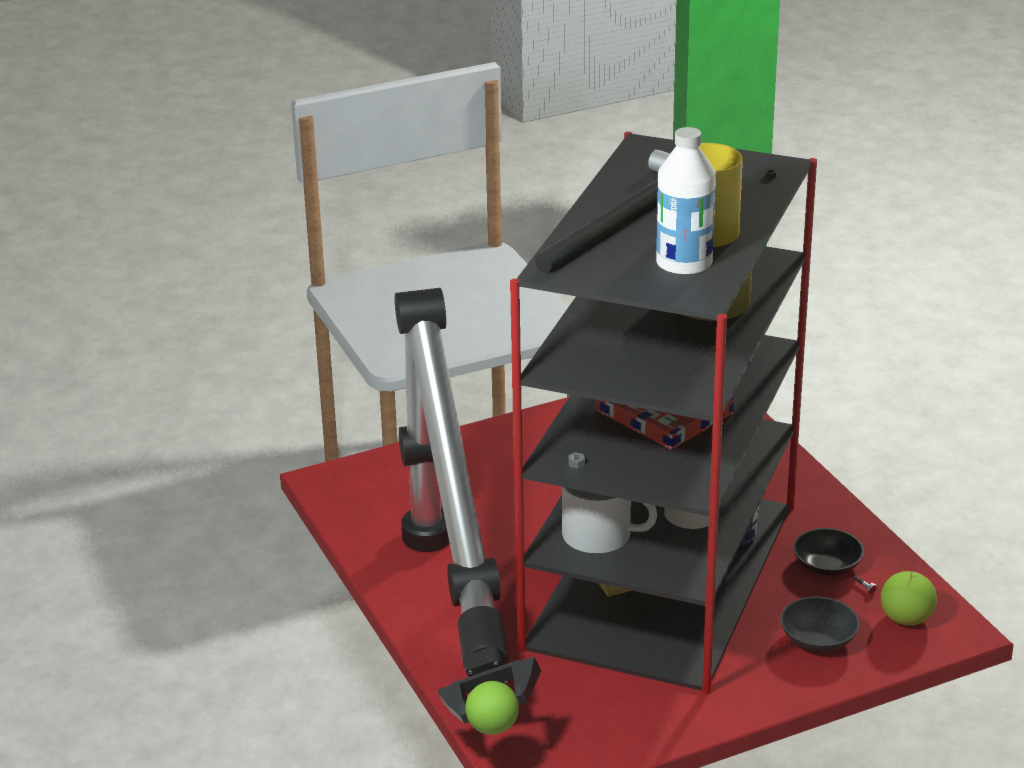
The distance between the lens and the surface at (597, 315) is 2.6 m.
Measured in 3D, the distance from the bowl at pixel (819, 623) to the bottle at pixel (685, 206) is 0.7 m.
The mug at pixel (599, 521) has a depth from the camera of 2.7 m.
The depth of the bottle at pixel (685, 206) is 2.4 m.
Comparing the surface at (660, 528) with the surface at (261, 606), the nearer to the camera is the surface at (660, 528).
